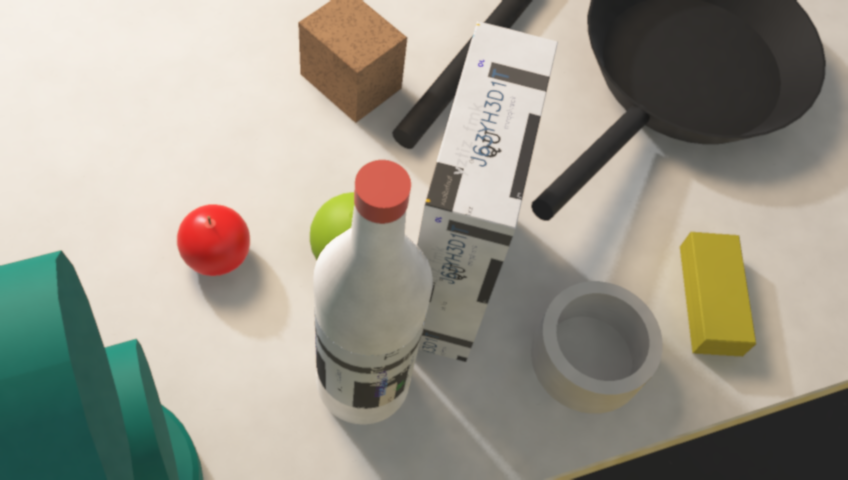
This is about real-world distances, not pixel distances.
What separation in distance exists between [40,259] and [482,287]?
345 mm

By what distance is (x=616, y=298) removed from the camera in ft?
2.45

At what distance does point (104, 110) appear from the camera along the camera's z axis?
84.3 centimetres

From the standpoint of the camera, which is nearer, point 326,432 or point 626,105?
point 326,432

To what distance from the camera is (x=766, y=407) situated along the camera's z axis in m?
0.76

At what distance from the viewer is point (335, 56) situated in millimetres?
808

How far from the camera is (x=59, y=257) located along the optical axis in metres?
0.35

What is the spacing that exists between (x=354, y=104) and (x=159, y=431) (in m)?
0.38

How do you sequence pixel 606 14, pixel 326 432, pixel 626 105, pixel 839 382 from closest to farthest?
pixel 326 432 → pixel 839 382 → pixel 626 105 → pixel 606 14

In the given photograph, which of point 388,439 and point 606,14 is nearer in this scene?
point 388,439

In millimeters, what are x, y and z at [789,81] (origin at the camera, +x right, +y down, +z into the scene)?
(371, -161, 922)

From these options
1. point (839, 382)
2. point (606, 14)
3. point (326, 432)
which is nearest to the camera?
point (326, 432)

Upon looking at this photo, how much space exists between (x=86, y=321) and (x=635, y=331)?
49.7 cm

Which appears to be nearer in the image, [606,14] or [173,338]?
[173,338]

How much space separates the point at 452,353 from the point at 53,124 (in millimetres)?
422

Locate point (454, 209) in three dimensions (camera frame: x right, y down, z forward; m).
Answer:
(0.019, -0.019, 0.559)

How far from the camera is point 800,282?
825 mm

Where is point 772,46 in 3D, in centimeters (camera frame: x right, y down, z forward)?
(36.5, -20.2, 95.1)

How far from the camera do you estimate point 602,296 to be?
0.75 metres

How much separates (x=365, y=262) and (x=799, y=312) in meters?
0.47

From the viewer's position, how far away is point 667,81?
3.013 ft

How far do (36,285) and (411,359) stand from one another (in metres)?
0.35

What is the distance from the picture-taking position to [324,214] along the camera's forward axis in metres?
0.74
